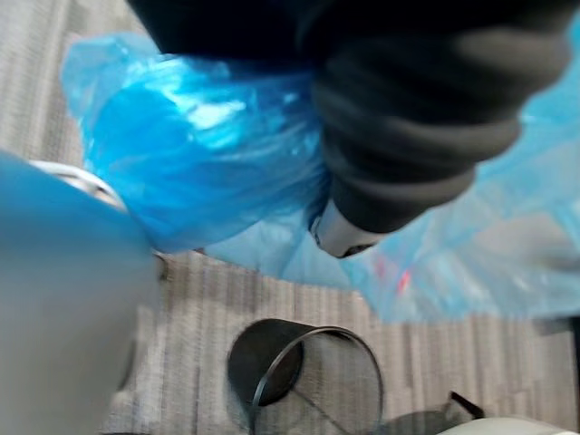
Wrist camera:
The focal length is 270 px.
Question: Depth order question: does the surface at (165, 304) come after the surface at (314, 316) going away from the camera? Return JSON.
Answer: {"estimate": false}

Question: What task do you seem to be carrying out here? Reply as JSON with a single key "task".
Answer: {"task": "handling a blue plastic bag, possibly to line or empty a bin"}

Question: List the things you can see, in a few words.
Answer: blue plastic, black ribbed robot part, dark mesh bin, striped grey floor

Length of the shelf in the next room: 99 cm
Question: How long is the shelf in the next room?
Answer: The shelf in the next room is 99 cm long.

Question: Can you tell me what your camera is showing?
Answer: Translucent blue plastic hangs near a black ribbed robot part, above a grey striped floor with a dark round open container on it.

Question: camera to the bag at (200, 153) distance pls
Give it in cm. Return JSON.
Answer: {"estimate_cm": 8.4}

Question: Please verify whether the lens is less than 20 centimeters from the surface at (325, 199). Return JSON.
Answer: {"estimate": true}

